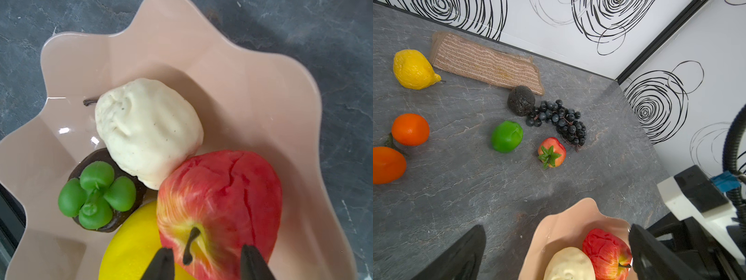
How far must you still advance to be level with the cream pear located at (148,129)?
~6.0 cm
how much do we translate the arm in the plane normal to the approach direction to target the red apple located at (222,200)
right: 0.9 cm; up: 1.0 cm
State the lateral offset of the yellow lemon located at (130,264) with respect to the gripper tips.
left: 4.6 cm
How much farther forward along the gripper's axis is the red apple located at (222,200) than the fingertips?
~2.0 cm
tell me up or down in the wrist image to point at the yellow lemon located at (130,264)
down
